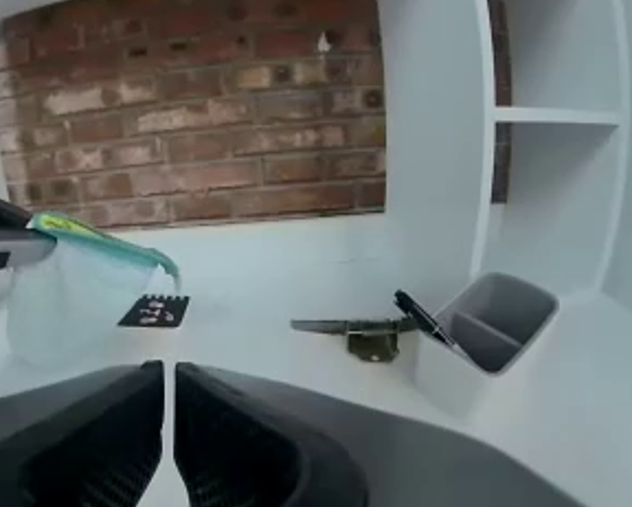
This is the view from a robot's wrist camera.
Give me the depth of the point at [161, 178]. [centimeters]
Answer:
56.1 cm
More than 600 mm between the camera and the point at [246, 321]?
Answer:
No
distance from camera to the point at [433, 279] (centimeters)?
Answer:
48.4 cm
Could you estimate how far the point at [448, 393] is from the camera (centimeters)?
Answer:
31.9 cm
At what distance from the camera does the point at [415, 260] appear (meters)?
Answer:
0.525 m
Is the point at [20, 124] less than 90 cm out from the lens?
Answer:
Yes
